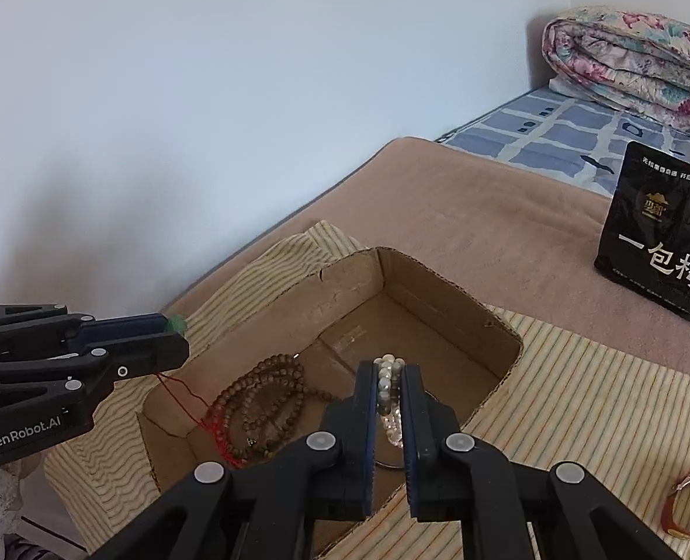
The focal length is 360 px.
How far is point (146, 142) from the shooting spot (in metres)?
0.341

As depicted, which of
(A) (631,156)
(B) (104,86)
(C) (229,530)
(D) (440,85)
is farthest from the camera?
(D) (440,85)

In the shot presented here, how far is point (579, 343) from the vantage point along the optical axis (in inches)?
10.64

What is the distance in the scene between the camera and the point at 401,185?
51.2 centimetres

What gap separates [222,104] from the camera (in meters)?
0.383

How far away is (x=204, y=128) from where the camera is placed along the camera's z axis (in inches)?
15.04

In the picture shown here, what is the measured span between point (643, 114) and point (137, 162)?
1.150 m

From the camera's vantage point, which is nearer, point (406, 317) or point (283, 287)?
point (406, 317)

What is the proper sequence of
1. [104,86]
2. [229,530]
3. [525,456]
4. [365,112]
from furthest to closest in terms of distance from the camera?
[365,112] > [104,86] > [525,456] > [229,530]

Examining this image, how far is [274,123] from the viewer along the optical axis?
17.48 inches

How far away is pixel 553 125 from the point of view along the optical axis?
0.663 metres

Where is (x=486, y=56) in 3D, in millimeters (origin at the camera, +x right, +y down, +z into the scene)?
(323, -533, 685)

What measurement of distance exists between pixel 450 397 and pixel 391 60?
529 millimetres

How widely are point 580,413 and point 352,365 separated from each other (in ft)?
0.647

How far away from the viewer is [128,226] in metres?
0.367

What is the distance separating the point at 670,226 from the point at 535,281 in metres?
0.161

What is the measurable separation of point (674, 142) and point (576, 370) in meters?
0.791

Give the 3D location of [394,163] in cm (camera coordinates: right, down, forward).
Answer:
(7.6, -18.8, 55.3)

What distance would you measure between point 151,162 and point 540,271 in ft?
1.487

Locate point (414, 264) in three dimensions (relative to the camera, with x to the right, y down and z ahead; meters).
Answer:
(0.058, -0.013, 0.295)

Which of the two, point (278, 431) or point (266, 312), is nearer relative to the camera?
point (278, 431)

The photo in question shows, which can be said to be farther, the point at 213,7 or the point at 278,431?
the point at 213,7

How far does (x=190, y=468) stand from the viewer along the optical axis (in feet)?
0.813
